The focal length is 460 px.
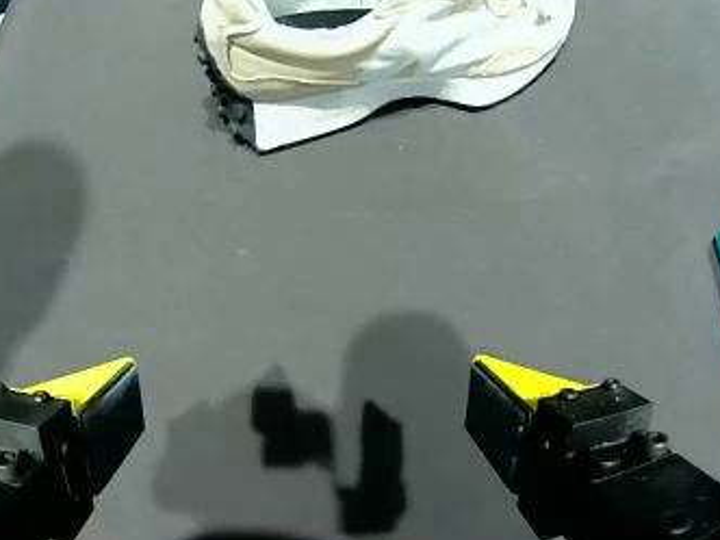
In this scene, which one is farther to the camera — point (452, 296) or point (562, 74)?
point (562, 74)

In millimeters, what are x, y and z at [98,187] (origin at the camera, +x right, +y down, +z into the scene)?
(-176, -52, 272)

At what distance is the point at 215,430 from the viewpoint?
0.239m

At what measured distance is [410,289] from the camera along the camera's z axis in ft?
0.881

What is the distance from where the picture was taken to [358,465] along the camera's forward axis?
23.9 cm

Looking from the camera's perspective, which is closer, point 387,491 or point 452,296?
point 387,491

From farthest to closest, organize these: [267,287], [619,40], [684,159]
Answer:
[619,40], [684,159], [267,287]

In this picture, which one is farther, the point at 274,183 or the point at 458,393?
the point at 274,183

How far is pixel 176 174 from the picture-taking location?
279mm

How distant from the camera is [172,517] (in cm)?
22.2

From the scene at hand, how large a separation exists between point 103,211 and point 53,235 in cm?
4.2

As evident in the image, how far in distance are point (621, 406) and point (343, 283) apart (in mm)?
201

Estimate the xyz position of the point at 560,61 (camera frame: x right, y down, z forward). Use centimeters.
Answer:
(17.1, -16.3, 32.6)

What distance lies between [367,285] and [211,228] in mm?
101

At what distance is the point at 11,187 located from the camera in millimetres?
267

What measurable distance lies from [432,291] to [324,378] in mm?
80

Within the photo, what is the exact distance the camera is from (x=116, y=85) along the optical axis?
0.295 meters

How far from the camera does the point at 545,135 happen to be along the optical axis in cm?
30.4

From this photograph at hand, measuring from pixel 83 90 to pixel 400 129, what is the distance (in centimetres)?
24.8

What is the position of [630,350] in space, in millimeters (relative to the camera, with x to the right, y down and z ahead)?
(180, 59, 265)

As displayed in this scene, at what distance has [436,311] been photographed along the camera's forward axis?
26.6cm

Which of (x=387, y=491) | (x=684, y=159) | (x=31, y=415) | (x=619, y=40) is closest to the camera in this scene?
(x=31, y=415)
